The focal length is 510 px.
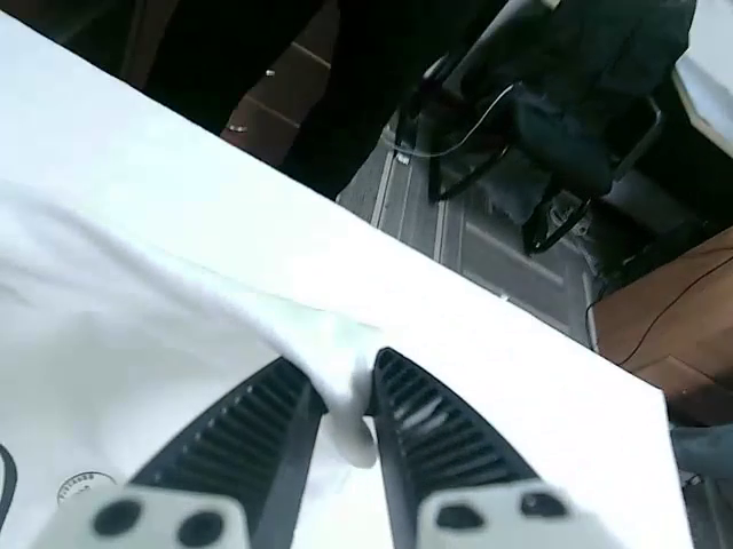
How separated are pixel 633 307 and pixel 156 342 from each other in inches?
73.67

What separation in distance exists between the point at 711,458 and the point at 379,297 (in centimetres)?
163.4

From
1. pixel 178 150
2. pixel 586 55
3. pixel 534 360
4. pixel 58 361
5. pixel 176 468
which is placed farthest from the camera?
pixel 586 55

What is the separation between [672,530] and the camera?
1.509ft

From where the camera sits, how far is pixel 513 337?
0.49 m

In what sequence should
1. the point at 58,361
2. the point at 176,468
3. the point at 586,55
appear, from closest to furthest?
1. the point at 176,468
2. the point at 58,361
3. the point at 586,55

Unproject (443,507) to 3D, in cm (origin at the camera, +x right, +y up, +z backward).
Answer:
(1.0, -3.5, -7.8)

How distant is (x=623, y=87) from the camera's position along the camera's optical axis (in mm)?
1693

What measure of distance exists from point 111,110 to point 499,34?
1.67 meters

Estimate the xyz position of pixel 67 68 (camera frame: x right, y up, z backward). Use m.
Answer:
(-0.225, 0.150, -0.375)

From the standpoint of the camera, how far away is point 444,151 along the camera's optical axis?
6.562 ft

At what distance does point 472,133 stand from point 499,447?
1916 millimetres

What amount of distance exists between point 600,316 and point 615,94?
2.617 ft

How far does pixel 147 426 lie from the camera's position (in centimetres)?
28.6

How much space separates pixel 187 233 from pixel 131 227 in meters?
0.04

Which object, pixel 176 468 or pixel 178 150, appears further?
pixel 178 150

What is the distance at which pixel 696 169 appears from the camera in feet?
6.19

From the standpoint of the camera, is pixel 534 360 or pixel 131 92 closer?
pixel 131 92

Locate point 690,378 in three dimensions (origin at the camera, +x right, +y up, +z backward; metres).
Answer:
(1.039, -0.342, -1.721)

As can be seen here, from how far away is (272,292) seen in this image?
1.225 feet

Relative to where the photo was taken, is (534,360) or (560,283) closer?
(534,360)

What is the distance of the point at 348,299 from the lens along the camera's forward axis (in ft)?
1.34

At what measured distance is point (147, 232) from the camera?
0.35m
